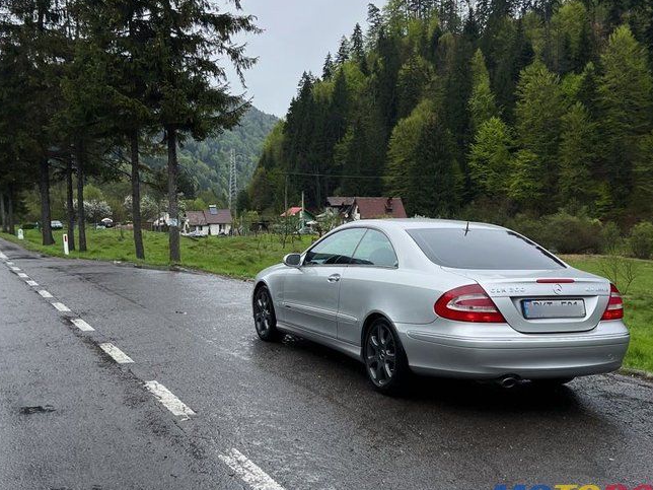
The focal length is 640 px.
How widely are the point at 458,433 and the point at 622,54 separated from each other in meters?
84.2

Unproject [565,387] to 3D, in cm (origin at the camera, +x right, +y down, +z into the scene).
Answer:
(225, 134, 619)

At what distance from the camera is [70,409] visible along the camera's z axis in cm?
519

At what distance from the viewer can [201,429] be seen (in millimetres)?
4733

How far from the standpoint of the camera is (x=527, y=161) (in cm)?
7896

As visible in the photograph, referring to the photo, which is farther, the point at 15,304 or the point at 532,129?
the point at 532,129

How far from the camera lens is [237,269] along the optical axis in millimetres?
22167

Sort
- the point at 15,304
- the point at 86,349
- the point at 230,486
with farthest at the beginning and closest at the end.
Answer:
the point at 15,304 → the point at 86,349 → the point at 230,486

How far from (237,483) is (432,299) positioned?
7.31 feet

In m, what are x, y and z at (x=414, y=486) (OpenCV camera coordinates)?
(0.51, 1.42, 3.82)

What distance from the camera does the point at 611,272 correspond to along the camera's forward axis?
29300 millimetres

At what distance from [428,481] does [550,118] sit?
8207 cm

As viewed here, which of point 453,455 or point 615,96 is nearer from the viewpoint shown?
point 453,455

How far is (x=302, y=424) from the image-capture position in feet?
16.1

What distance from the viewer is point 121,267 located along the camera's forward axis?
20.2 meters

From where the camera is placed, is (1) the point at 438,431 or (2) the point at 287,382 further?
(2) the point at 287,382

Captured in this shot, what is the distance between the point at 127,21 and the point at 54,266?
27.2 feet

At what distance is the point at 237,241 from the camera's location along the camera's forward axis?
52243 mm

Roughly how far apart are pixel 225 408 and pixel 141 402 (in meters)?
0.75

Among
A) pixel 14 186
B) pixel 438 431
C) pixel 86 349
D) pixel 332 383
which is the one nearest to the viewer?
pixel 438 431

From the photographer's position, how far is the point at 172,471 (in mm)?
3968

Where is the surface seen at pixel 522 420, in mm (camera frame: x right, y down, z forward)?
(1537, 1377, 5145)

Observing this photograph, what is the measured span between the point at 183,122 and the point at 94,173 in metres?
10.5
